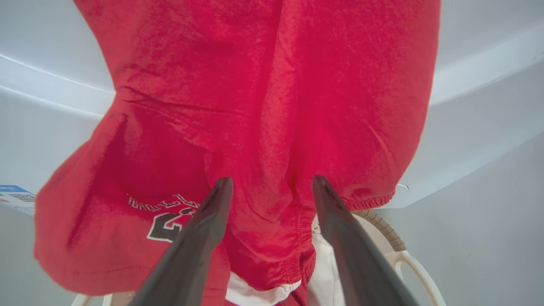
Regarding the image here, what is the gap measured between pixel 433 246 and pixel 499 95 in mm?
339

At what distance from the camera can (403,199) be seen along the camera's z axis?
1.064ft

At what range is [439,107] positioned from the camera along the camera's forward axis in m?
0.142

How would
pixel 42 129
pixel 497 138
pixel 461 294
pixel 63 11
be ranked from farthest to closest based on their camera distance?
pixel 461 294
pixel 497 138
pixel 42 129
pixel 63 11

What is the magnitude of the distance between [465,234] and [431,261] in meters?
0.107

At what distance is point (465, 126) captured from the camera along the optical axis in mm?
163

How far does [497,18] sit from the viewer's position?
4.18 inches

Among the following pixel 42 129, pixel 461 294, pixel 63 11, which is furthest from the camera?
pixel 461 294

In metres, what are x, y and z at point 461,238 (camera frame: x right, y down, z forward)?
(0.360, 0.173, 0.376)

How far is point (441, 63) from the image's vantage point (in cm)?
12.7

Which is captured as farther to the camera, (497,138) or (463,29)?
(497,138)

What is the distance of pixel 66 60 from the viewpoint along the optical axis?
11.1 centimetres

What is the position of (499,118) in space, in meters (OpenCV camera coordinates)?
(0.184, -0.023, 0.158)

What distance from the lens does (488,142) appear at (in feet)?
0.619

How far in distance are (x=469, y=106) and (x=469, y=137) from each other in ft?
0.176

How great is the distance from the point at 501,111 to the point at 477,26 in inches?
3.24

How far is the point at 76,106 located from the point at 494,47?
10.50 inches

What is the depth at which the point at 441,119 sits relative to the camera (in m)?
0.154

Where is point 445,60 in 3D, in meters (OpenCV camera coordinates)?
(0.109, -0.055, 0.126)

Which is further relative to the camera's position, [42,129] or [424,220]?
[424,220]

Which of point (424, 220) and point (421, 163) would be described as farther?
point (424, 220)

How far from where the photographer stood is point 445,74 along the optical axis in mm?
130
